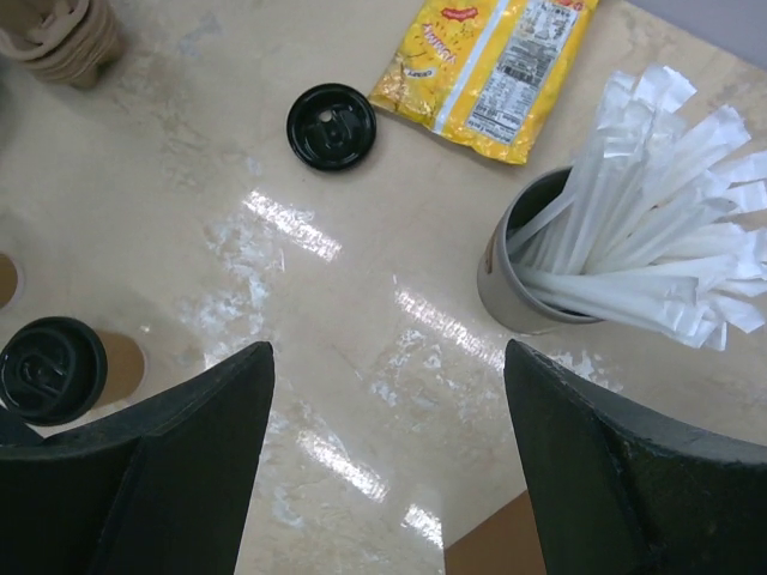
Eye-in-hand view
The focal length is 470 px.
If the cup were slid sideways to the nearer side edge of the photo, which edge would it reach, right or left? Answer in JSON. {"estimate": "left"}
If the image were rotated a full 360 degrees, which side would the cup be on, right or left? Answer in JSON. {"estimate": "left"}
